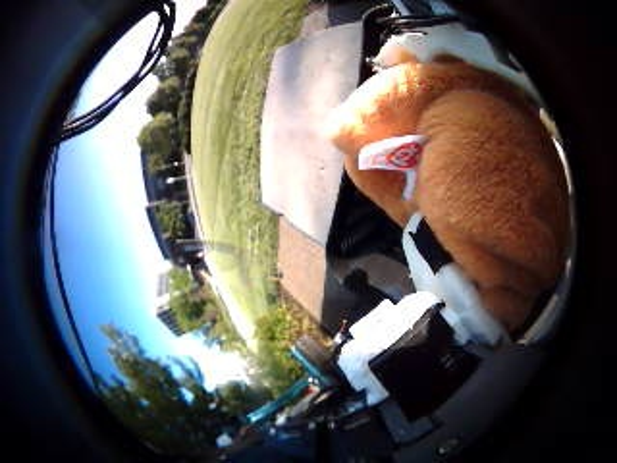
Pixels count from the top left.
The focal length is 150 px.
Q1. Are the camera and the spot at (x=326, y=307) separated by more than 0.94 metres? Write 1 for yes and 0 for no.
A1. 1

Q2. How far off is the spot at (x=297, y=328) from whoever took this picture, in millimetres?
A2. Looks like 1752 millimetres.

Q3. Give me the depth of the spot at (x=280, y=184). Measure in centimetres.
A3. Looks like 45.6 centimetres.

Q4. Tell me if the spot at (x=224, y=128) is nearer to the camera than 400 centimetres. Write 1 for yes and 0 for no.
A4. 1

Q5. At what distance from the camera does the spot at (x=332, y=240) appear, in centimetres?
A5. Approximately 18.7 centimetres.

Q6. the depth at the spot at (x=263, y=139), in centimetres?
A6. It's about 44.4 centimetres away.

